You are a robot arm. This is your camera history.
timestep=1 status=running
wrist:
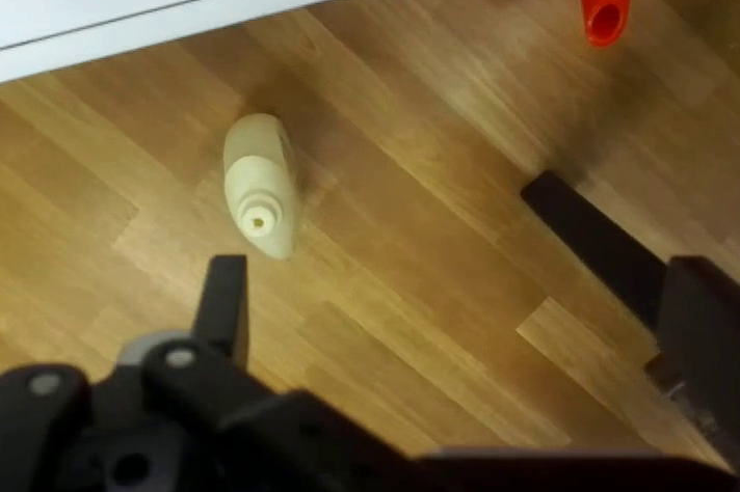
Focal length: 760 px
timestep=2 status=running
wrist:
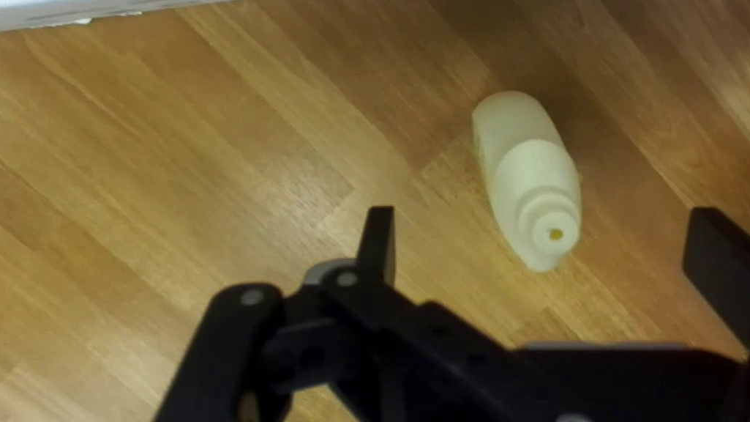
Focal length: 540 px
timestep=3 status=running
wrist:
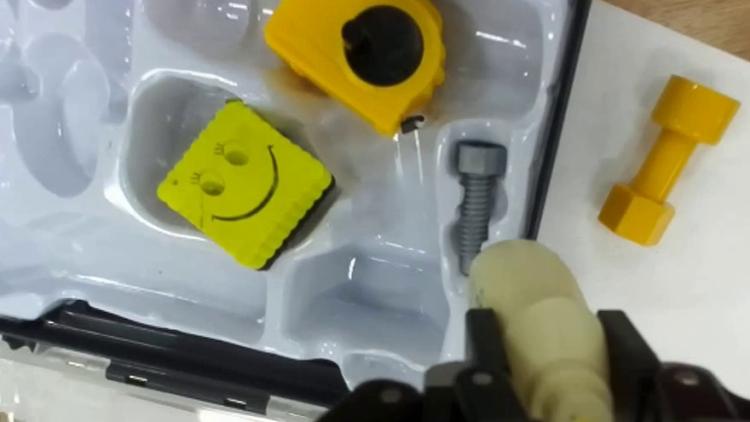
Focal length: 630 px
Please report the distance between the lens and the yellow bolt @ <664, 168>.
That's 10.3 inches.
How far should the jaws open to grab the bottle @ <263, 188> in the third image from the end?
Approximately 1.2 inches.
